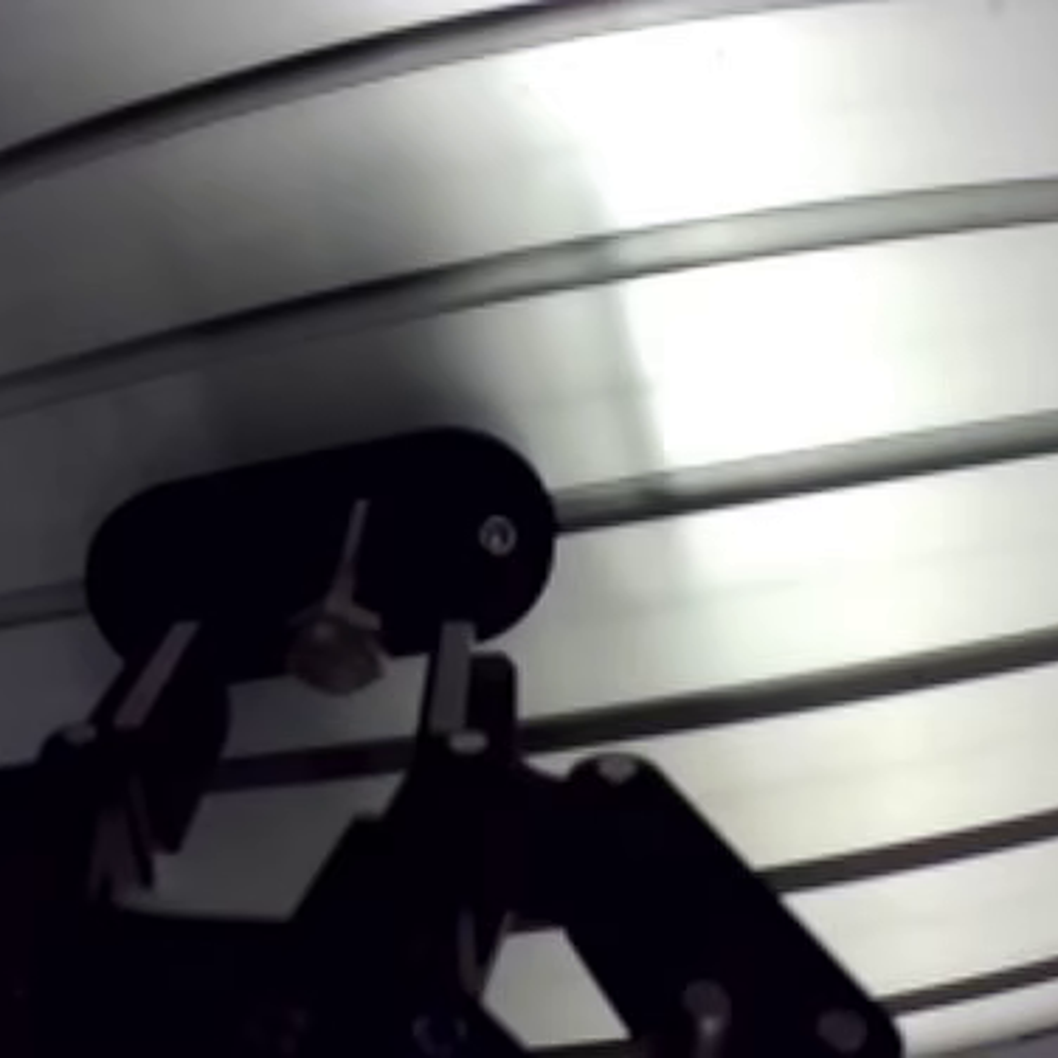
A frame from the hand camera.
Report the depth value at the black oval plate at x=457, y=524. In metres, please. ~0.215 metres
